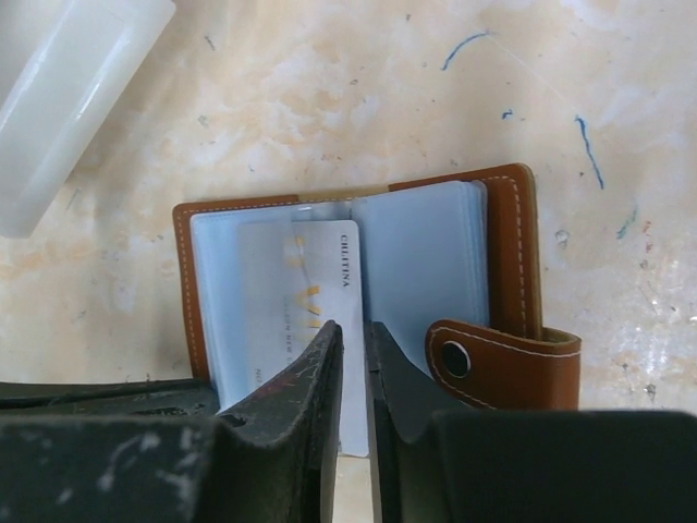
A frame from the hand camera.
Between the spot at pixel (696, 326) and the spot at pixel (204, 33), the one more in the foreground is the spot at pixel (696, 326).
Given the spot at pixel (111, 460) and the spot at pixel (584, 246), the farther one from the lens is the spot at pixel (584, 246).
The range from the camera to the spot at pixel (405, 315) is 14.8 cm.
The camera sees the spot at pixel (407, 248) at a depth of 14.6 cm.
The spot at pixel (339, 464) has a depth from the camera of 19.0 cm.
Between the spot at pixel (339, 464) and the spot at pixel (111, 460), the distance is 17.3 cm.
